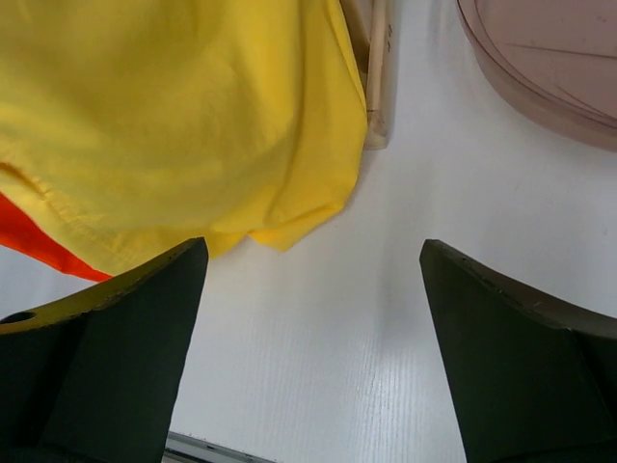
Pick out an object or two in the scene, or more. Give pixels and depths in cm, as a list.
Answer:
- yellow hem [174,116]: 25.2 cm

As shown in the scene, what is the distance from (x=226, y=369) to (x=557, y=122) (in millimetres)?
402

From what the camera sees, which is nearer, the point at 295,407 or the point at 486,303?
the point at 486,303

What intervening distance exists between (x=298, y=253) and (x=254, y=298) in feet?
0.243

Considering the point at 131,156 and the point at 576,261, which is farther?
the point at 576,261

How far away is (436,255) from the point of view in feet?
0.451

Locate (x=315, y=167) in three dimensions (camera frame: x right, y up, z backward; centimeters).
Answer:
(0.9, 5.5, -36.5)

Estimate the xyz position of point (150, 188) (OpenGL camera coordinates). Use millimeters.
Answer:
(-108, 24, -262)

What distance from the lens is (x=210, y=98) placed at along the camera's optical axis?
260 millimetres

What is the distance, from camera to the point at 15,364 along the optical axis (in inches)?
2.36

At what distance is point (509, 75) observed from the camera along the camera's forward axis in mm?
298

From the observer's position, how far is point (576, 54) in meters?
0.381

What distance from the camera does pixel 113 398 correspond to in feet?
0.288

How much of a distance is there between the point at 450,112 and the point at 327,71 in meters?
0.175

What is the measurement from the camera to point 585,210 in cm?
36.1

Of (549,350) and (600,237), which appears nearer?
(549,350)

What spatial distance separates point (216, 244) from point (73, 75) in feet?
0.656

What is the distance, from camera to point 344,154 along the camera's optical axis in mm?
372
